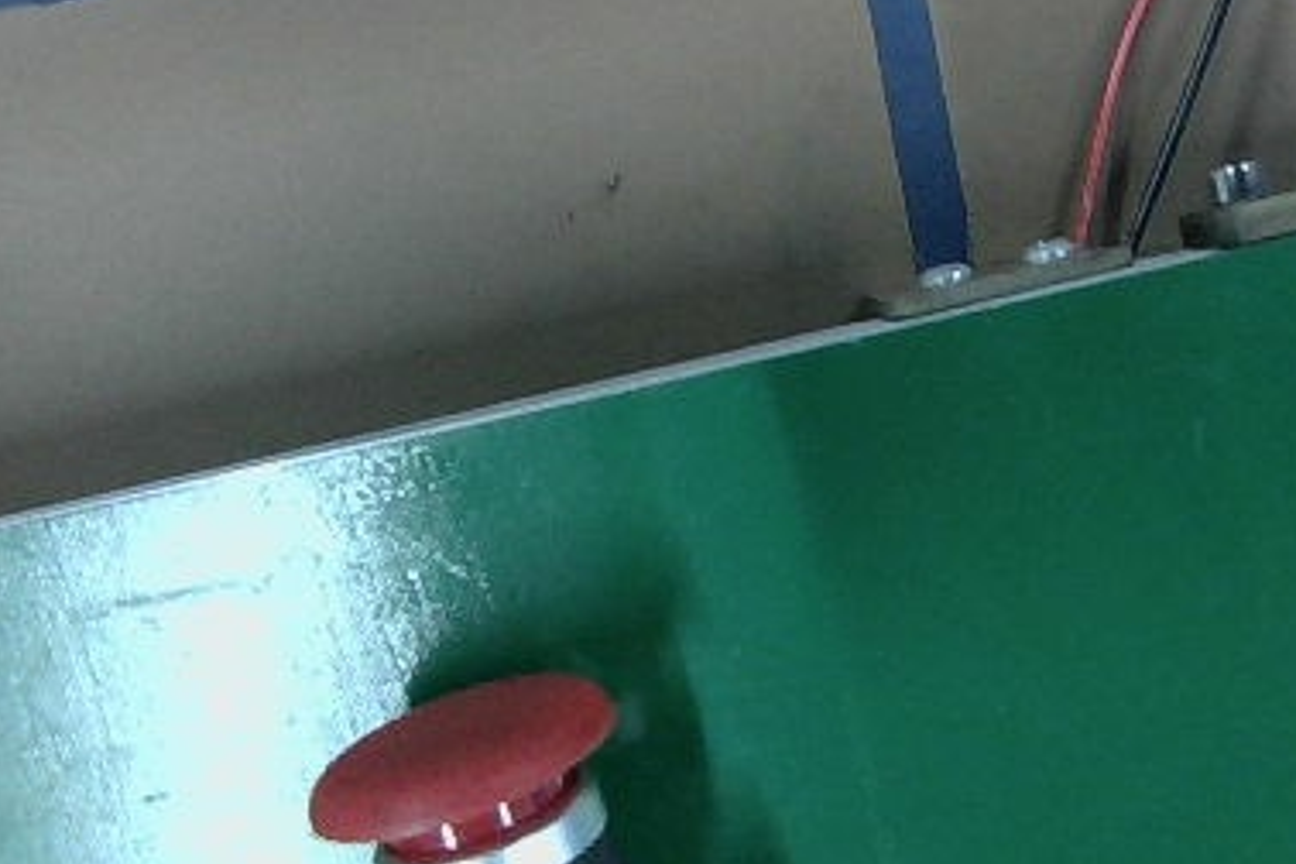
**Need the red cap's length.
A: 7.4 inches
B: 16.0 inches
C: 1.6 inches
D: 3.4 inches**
C

